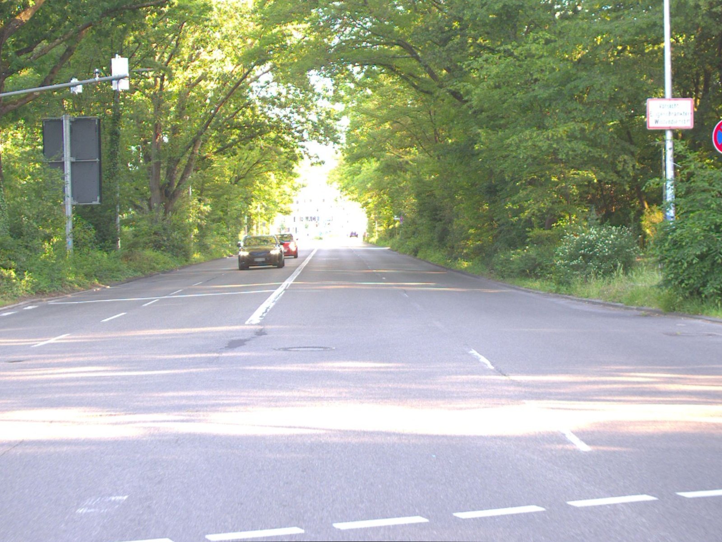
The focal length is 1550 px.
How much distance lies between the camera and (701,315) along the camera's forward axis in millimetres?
26614

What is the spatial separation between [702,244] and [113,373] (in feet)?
43.3

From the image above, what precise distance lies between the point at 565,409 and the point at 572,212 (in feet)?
101

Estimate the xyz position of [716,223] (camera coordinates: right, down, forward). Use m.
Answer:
(6.05, -0.80, 26.40)

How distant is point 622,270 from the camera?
117ft

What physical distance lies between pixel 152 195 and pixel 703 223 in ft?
151

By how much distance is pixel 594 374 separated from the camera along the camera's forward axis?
16.5m

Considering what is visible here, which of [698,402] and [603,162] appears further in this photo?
[603,162]

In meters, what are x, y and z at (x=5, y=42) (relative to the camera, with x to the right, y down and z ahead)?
(-10.17, -6.50, 44.11)

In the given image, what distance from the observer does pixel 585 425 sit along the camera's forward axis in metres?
12.3

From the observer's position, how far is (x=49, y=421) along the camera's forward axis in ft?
43.4

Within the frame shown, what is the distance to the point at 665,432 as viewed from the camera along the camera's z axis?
1197cm

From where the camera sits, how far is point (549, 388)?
49.5ft

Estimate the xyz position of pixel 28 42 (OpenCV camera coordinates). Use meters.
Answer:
(-10.63, -7.24, 49.25)

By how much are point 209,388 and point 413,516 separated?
692cm

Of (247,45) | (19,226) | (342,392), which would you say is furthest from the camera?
(247,45)

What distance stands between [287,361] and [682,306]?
470 inches

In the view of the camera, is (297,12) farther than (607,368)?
Yes

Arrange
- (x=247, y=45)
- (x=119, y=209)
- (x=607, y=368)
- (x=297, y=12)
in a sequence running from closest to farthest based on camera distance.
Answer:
(x=607, y=368) < (x=297, y=12) < (x=119, y=209) < (x=247, y=45)

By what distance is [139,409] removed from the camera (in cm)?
1376

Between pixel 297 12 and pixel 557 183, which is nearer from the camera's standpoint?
pixel 557 183

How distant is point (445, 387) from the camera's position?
15.1 metres

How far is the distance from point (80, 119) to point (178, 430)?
42739mm
